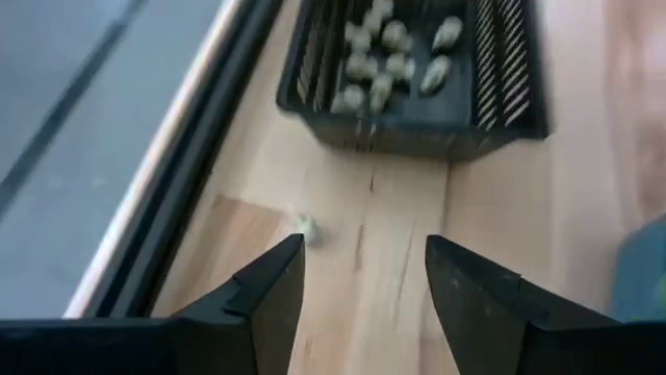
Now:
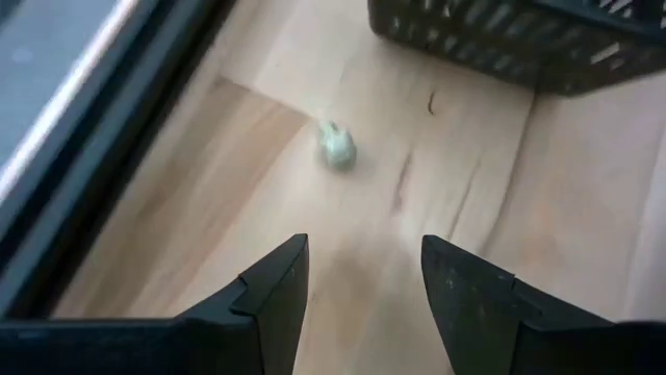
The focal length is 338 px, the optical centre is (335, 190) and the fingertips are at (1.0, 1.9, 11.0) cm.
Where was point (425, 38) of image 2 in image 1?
[354, 139]
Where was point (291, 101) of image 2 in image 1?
[270, 203]
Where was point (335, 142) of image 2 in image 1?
[304, 228]
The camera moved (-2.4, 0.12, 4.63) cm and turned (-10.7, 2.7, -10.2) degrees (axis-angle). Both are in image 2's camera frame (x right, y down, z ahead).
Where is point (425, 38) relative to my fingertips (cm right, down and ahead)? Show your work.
Match in image 1: (354, 139)
Lens distortion: small
Without the rotation = (354, 139) rotated by (10.7, -2.7, 10.2) degrees = (353, 75)
Shift in x = 353 - 425 = -72 px
Pixels from centre = 353 - 335 = 18 px
Depth = (focal length · move right - pixels from centre · move ahead) / shift = (338 · (-2.4) - 18 · 4.63) / (-72) = (-811.2 - 83.34) / (-72) = -894.54 / (-72) = 12.4 cm
Right of the camera = (x - centre x) · depth / focal length = (425 - 335) · 12.4 / 338 = 3.3 cm
Down from the camera = (y - centre y) · depth / focal length = (38 - 190) · 12.4 / 338 = -5.6 cm
From the fingertips = (right, down, depth) - fingertips = (3.3, -5.6, 12.4) - (1.0, 1.9, 11.0) = (2.3, -7.5, 1.4) cm
If I closed now, would that point be between the fingertips? no
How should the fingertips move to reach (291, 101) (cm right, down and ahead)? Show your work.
Match in image 1: (270, 203)
Lens distortion: small
Without the rotation = (270, 203) rotated by (10.7, -2.7, 10.2) degrees = (257, 126)
Shift in x = 257 - 291 = -34 px
Pixels from centre = 257 - 335 = -78 px
Depth = (focal length · move right - pixels from centre · move ahead) / shift = (338 · (-2.4) - (-78) · 4.63) / (-34) = (-811.2 - (-361.14)) / (-34) = -450.06 / (-34) = 13.2 cm
Right of the camera = (x - centre x) · depth / focal length = (291 - 335) · 13.2 / 338 = -1.7 cm
Down from the camera = (y - centre y) · depth / focal length = (101 - 190) · 13.2 / 338 = -3.5 cm
From the fingertips = (right, down, depth) - fingertips = (-1.7, -3.5, 13.2) - (1.0, 1.9, 11.0) = (-2.7, -5.4, 2.2) cm
If I closed now, would that point be between the fingertips? no
